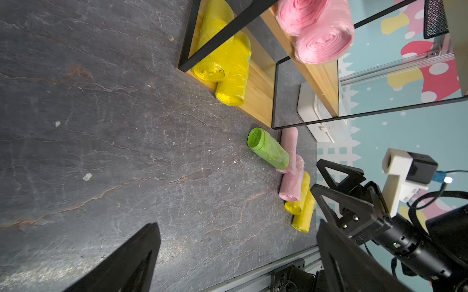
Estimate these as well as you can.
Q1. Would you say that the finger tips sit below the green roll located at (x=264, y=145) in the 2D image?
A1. yes

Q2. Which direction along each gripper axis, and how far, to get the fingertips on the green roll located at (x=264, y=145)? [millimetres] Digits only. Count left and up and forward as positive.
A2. -64, -87, 267

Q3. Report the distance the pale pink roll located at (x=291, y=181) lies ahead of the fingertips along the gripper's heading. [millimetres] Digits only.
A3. 299

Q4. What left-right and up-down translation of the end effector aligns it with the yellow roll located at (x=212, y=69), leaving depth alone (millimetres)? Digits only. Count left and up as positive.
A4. 39, 66

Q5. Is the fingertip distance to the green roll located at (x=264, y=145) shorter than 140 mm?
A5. no

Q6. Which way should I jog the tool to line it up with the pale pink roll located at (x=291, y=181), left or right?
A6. right

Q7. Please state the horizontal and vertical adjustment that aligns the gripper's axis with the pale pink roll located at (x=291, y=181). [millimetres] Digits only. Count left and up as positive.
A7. -156, -214

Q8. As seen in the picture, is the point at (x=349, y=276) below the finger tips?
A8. yes

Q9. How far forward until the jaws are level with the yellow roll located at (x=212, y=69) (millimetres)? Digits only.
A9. 225

